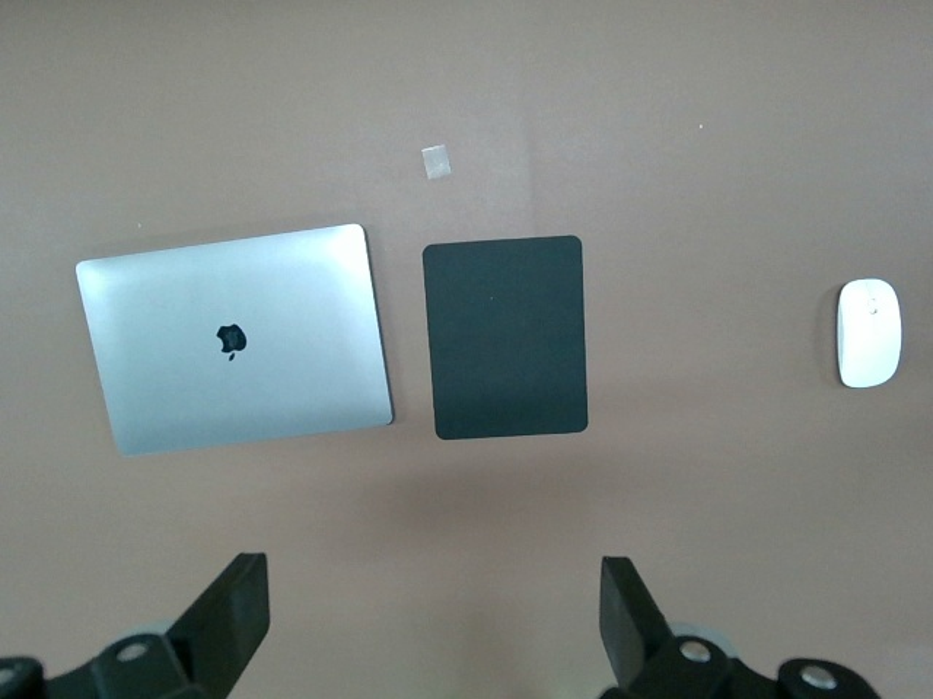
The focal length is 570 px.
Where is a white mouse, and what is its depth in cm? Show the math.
Location: (869, 312)
Edges: (870, 278), (870, 386)
Size in pixels = 386 - 278 = 108 px
Actual size ≈ 11.2 cm
Depth = focal length × actual size / size in pixels = 570 × 11.2 / 108 = 59.1 cm
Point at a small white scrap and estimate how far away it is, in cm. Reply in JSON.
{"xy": [435, 156], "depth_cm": 56.8}
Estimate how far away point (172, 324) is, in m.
0.593
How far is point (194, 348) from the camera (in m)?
0.596
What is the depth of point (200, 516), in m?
0.633
